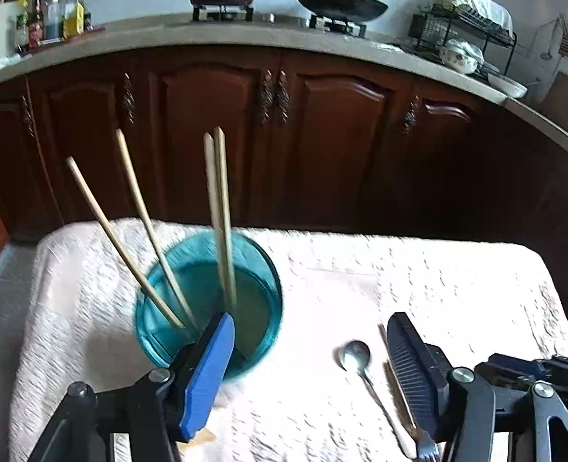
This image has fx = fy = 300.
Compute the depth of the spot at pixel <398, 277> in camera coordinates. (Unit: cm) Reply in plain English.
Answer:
The distance between the lens and the spot at pixel <398, 277> is 38.0 centimetres.
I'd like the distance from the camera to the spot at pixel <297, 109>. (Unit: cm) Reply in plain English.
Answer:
The range from the camera to the spot at pixel <297, 109> is 79.1 centimetres.
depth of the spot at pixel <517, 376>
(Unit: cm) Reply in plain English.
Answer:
In camera coordinates, the spot at pixel <517, 376> has a depth of 14.1 centimetres.
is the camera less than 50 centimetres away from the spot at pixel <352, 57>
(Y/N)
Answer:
N
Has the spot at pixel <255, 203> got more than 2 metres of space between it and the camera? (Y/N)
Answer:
N
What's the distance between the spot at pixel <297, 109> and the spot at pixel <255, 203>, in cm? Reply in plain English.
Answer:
distance from the spot at pixel <297, 109> to the spot at pixel <255, 203> is roughly 35.1 centimetres
